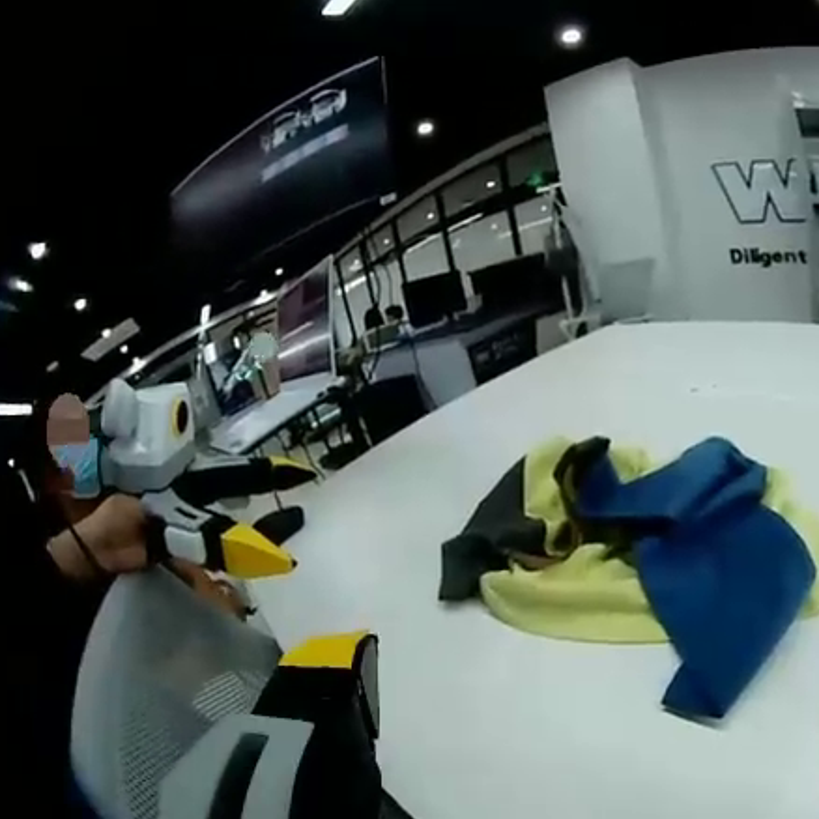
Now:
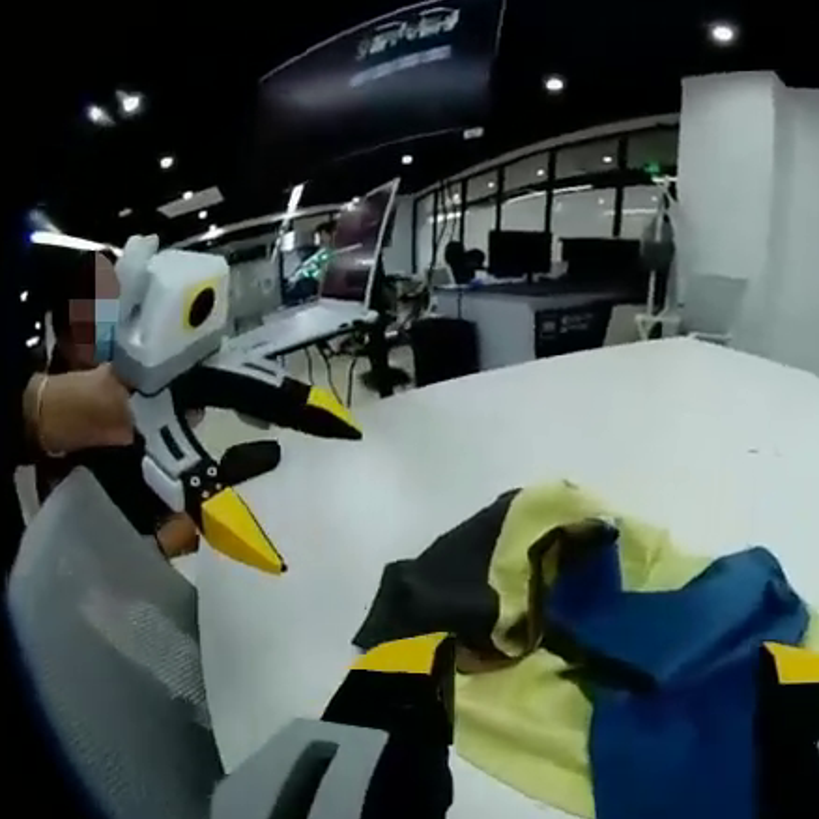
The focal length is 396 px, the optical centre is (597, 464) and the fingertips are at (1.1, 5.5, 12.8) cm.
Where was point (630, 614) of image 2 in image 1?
[636, 489]
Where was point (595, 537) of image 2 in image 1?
[595, 447]
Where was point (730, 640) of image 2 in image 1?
[714, 487]
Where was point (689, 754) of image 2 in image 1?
[719, 571]
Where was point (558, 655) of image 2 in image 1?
[598, 542]
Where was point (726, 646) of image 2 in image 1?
[711, 492]
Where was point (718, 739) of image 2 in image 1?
[733, 552]
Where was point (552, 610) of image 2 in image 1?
[582, 510]
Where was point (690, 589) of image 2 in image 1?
[672, 467]
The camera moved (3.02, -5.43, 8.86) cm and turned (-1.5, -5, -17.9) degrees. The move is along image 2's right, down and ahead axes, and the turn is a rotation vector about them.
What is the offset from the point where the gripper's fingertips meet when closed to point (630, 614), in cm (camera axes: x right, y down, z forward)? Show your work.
Match in image 1: (636, 489)
Lens distortion: small
Corrected for the turn = (636, 489) rotated by (1.5, 5, 17.9) degrees = (663, 495)
Parallax in y = 495 - 614 = -119 px
Pixels from centre = 495 - 464 = 31 px
Depth = (focal length * move down - pixels from centre * move ahead) / parallax = (396 * (-5.43) - 31 * 8.86) / (-119) = (-2150.28 - 274.66) / (-119) = -2424.94 / (-119) = 20.4 cm
Right of the camera ~ 1.8 cm
Down from the camera ~ 8.1 cm
Offset = (right, down, depth) - fingertips = (1.8, 8.1, 20.4) - (1.1, 5.5, 12.8) = (0.7, 2.6, 7.6) cm
Between the fingers? no
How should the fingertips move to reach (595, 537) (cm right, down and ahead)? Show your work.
Match in image 1: (595, 447)
Lens distortion: small
Corrected for the turn = (595, 447) rotated by (1.5, 5, 17.9) degrees = (636, 442)
Parallax in y = 442 - 537 = -95 px
Pixels from centre = 442 - 464 = -22 px
Depth = (focal length * move down - pixels from centre * move ahead) / parallax = (396 * (-5.43) - (-22) * 8.86) / (-95) = (-2150.28 - (-194.92)) / (-95) = -1955.36 / (-95) = 20.6 cm
Right of the camera = (x - centre x) * depth / focal length = (595 - 597) * 20.6 / 396 = -0.1 cm
Down from the camera = (y - centre y) * depth / focal length = (537 - 464) * 20.6 / 396 = 3.8 cm
Offset = (right, down, depth) - fingertips = (-0.1, 3.8, 20.6) - (1.1, 5.5, 12.8) = (-1.2, -1.7, 7.8) cm
Between the fingers? no
